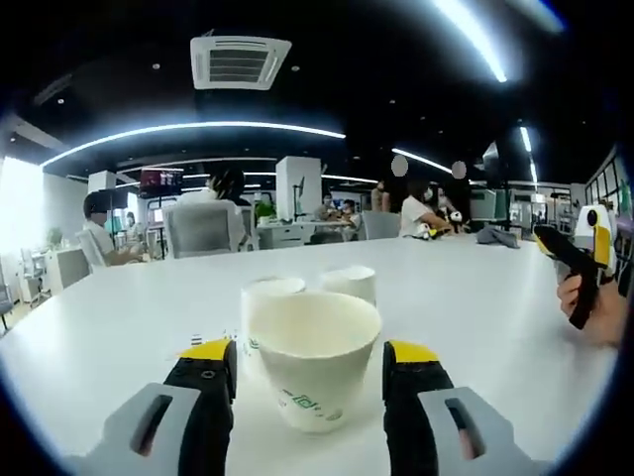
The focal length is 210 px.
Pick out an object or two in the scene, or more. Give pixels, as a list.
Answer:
- square air vent (240,61)
- white paper cup (314,357)
- white desk (119,327)

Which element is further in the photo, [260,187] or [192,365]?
[260,187]

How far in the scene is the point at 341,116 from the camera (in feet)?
10.111

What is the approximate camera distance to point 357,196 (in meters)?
5.541

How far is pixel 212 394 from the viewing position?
62 mm

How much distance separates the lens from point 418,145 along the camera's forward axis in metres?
3.877

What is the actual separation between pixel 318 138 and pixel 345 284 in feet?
15.277

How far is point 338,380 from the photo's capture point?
0.073 m

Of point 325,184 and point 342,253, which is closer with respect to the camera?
point 342,253

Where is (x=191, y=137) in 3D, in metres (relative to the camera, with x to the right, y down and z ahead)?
(-2.554, -2.333, 3.395)

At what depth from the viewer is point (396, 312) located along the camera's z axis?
27.6 cm

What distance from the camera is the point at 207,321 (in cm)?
25.7

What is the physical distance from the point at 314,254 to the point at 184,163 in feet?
18.657

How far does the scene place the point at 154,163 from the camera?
13.956ft

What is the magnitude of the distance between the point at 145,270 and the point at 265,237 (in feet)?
7.023

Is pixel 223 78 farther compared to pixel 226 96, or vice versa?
pixel 226 96

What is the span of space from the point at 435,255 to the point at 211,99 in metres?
3.342

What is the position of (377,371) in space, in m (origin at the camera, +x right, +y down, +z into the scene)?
(0.059, 0.113, 0.164)
